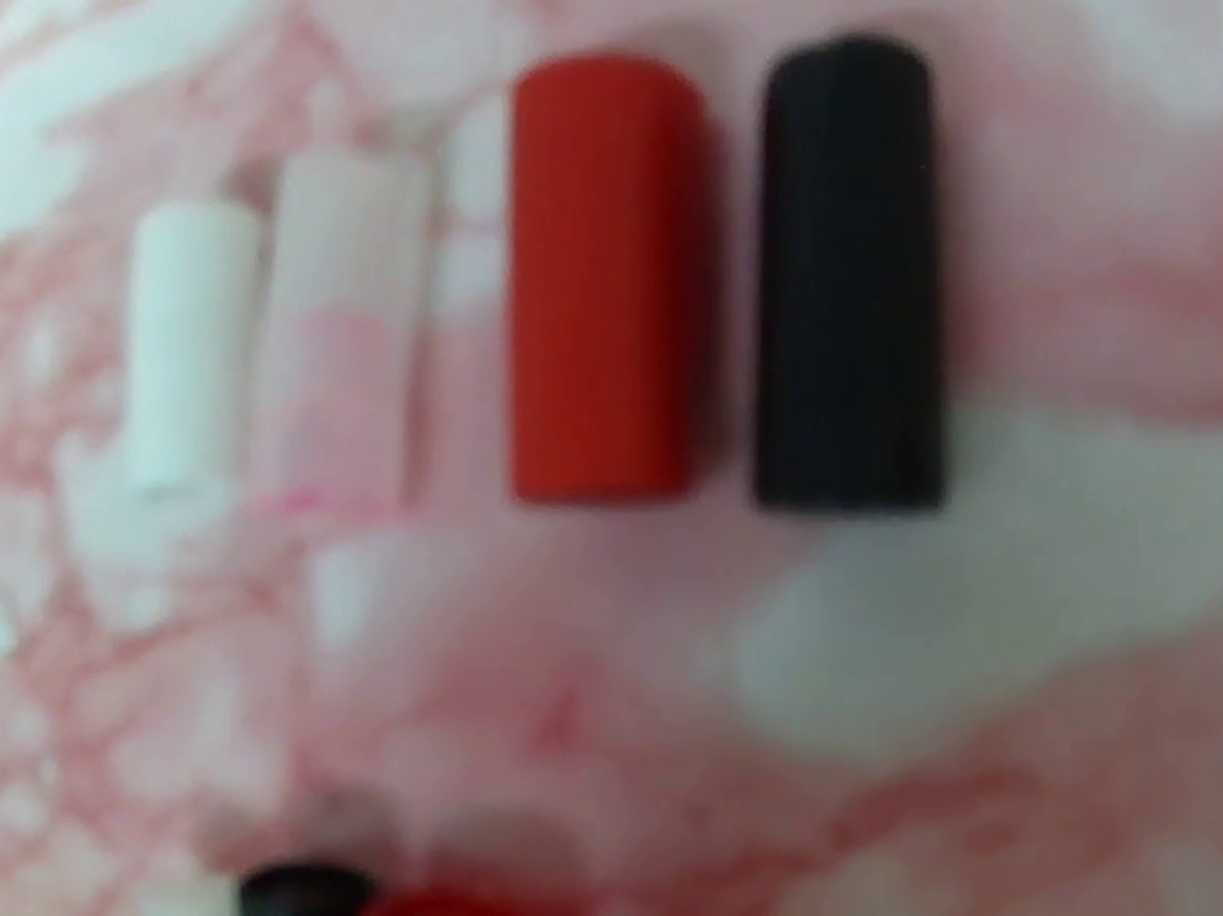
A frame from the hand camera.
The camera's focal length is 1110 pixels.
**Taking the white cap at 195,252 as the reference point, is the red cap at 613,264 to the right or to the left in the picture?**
Right.

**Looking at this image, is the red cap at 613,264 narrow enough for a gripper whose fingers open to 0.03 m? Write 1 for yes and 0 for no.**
1

